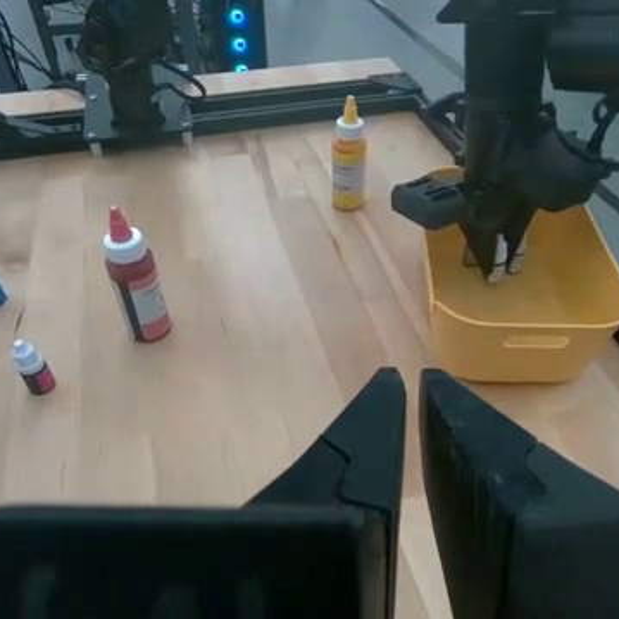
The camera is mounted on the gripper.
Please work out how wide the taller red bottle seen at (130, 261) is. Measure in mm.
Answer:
approximately 34 mm
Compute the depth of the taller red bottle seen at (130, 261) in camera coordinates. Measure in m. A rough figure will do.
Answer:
approximately 0.41 m
